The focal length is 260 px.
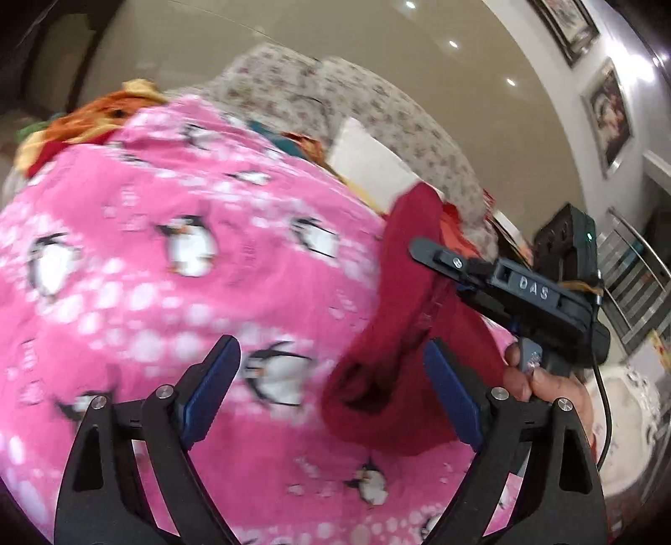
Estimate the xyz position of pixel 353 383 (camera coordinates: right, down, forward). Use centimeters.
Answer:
(1.5, 7.5, 16.6)

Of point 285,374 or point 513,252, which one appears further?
point 513,252

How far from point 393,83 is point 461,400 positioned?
1046mm

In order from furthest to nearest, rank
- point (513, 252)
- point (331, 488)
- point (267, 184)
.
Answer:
point (513, 252) > point (267, 184) > point (331, 488)

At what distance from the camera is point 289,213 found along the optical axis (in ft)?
0.74

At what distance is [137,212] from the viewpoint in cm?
14.1

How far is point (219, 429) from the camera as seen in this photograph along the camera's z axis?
115mm

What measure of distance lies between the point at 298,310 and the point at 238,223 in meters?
0.08

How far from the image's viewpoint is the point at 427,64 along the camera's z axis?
27.76 inches

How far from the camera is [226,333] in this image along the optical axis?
0.484ft

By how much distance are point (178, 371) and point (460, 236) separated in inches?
40.19

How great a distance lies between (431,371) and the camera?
0.324 ft

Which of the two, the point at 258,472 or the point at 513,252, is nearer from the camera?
the point at 258,472

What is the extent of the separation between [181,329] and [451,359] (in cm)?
14.2

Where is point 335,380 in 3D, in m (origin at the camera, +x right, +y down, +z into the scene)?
(0.002, 0.069, 0.160)

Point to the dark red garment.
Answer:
[377, 398]

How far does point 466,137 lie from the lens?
95.6 cm

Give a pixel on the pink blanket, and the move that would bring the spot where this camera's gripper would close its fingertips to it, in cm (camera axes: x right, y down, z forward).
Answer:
(167, 293), offset (-10.2, -2.3, 0.6)

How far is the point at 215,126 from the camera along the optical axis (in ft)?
0.97
